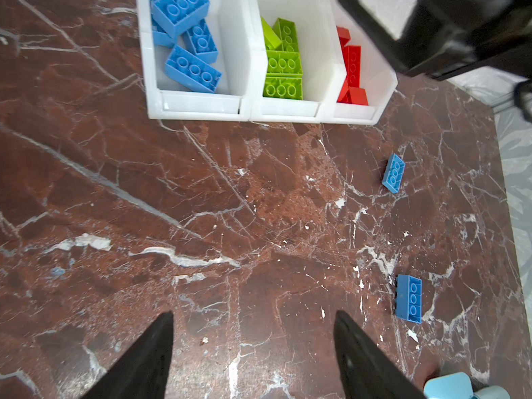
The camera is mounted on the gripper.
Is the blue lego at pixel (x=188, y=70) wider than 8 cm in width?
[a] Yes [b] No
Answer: [b] No
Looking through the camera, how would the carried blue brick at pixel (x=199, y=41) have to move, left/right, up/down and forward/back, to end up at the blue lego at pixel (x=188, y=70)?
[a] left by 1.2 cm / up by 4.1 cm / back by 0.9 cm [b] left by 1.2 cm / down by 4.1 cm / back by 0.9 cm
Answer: [b] left by 1.2 cm / down by 4.1 cm / back by 0.9 cm
